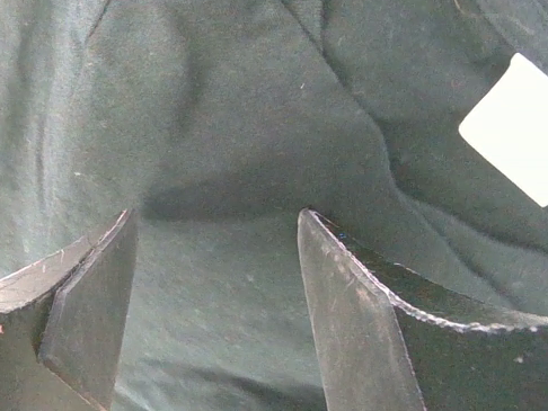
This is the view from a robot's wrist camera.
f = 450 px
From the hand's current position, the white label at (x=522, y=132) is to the right.
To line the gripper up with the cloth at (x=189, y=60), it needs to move 0.008 m to the left.
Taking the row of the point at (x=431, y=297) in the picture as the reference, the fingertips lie above it.
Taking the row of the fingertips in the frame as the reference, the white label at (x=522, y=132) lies above it.
